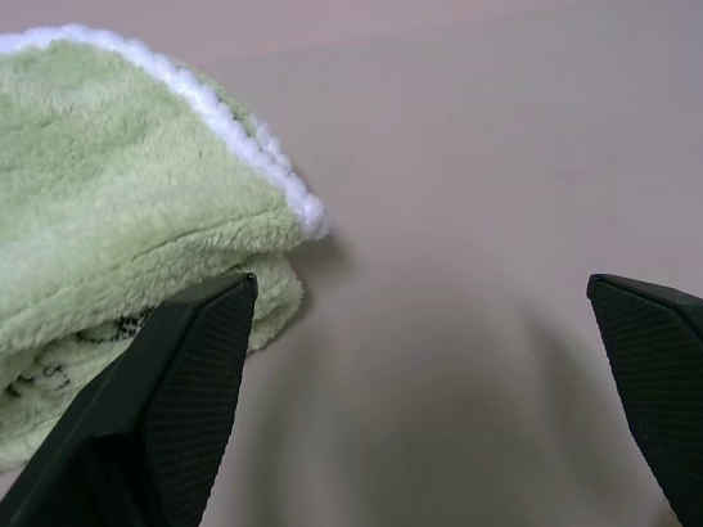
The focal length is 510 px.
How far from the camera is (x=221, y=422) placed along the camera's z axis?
8.5cm

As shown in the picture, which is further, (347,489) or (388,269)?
(388,269)

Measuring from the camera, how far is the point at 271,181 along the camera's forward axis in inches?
5.04

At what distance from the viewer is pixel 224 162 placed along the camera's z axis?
13.7 cm

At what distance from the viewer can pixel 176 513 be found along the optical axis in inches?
2.68

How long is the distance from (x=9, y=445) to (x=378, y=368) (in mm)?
92

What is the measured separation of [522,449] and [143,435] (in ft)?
0.291

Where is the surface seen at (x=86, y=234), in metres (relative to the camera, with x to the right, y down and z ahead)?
(-0.057, -0.006, 0.111)

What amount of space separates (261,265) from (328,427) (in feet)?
0.147

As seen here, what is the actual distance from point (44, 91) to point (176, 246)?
87 millimetres

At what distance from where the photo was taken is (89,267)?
4.20 inches

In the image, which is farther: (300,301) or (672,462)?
(300,301)

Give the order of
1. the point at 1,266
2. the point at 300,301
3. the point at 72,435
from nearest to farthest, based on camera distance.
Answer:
the point at 72,435 → the point at 1,266 → the point at 300,301

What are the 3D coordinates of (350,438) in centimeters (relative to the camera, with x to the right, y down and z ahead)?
(0.0, 4.4, 12.7)

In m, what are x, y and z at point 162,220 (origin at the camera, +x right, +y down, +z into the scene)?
(-0.042, -0.010, 0.114)

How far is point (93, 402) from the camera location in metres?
0.064

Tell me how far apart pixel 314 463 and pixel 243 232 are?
0.058 metres

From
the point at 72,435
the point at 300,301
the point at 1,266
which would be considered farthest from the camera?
the point at 300,301

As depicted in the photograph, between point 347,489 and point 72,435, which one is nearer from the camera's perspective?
point 72,435

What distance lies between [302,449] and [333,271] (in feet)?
0.198

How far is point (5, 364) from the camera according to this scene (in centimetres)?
10.3

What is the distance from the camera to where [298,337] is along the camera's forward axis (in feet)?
0.498

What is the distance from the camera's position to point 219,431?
83 mm
